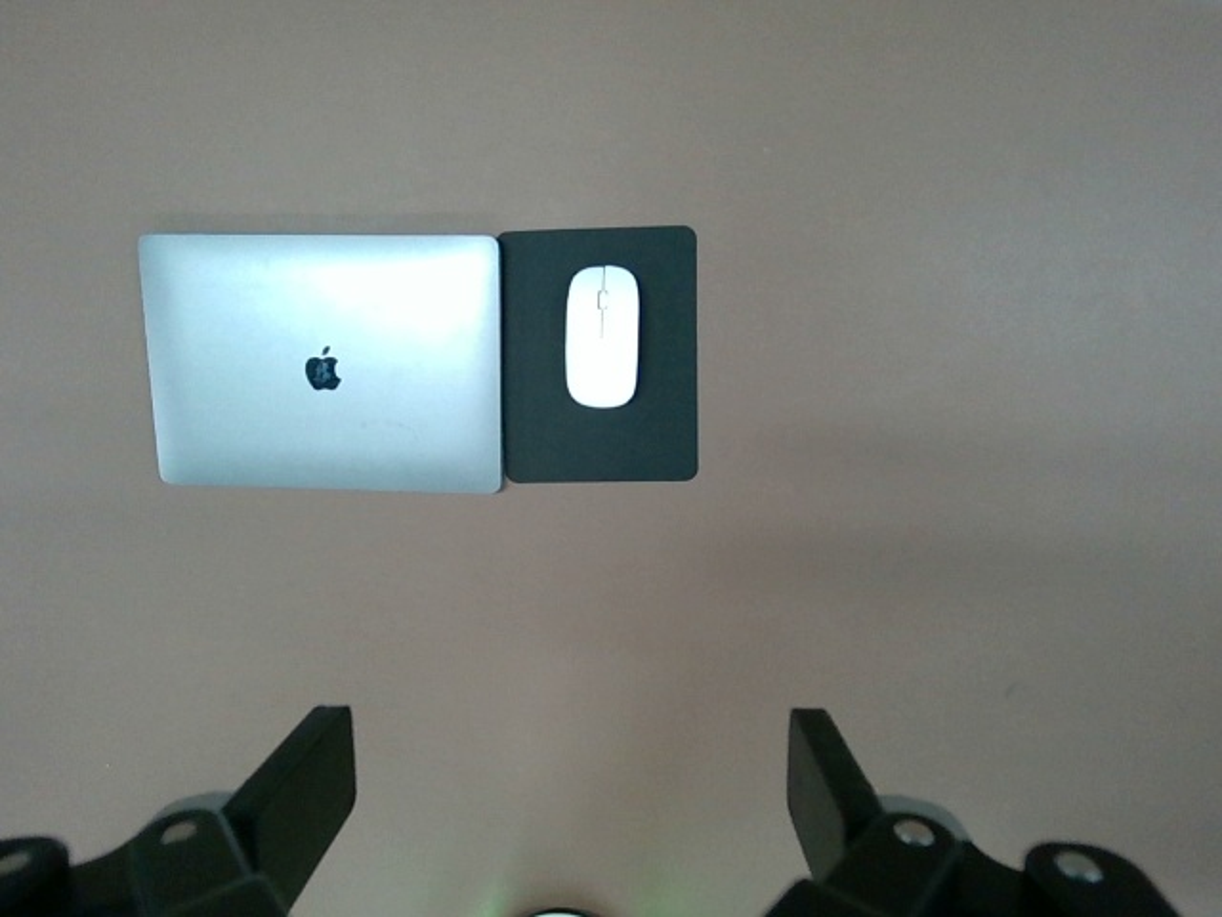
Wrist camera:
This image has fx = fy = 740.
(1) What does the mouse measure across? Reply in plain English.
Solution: The estimated width of the mouse is 59 millimeters.
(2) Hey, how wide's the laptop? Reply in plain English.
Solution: The laptop measures 209 millimeters across.
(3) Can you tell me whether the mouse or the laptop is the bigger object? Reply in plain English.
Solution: Comparing the mouse with the laptop by longest dimension, the larger is the laptop.
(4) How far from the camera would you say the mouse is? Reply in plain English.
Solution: The mouse appears at a camera distance of 588 millimeters.
